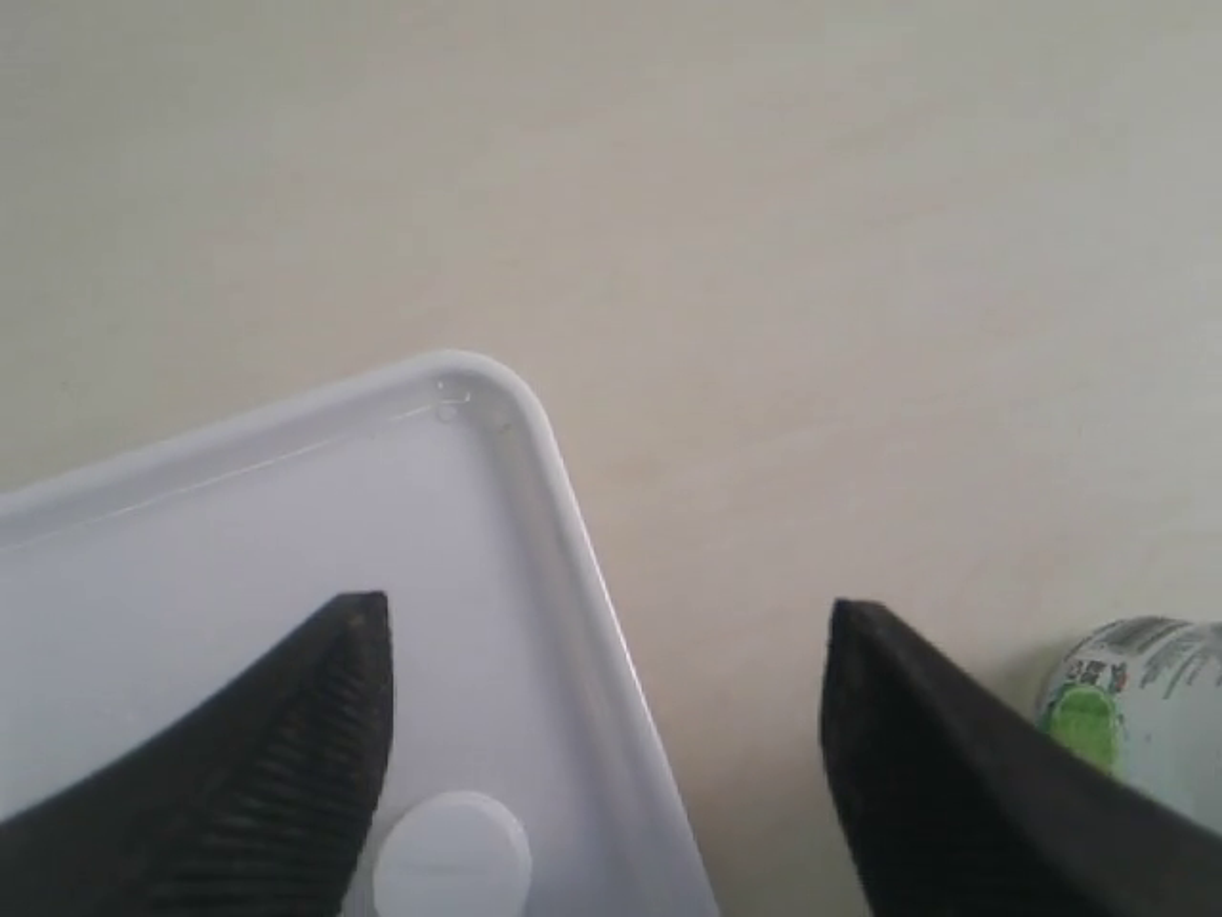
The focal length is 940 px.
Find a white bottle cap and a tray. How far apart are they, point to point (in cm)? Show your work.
White bottle cap: pixel (455, 854), depth ≈ 25.5 cm
Tray: pixel (159, 564), depth ≈ 28.1 cm
Difference in the image plane ≈ 11.8 cm
Depth difference = 28.1 - 25.5 = 2.6 cm
Distance = √(difference in the image plane² + depth difference²) = √(11.8² + 2.6²) = 12.1 cm
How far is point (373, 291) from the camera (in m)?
0.307
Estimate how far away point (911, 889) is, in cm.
9.2
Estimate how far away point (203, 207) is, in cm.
31.6
